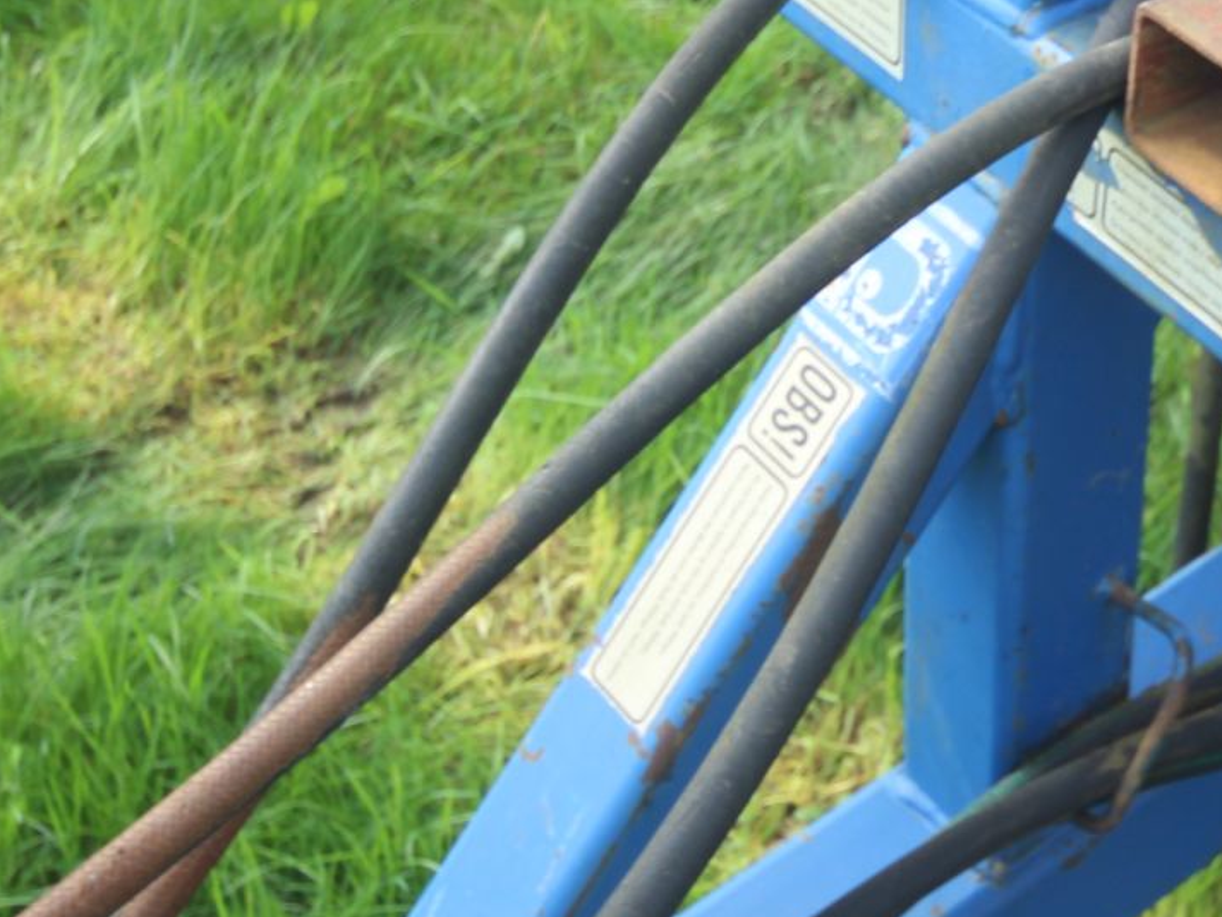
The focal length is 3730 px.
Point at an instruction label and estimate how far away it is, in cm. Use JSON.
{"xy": [721, 533], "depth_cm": 150.6}
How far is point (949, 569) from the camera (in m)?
1.608
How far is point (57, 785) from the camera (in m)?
2.059
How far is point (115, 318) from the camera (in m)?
2.490
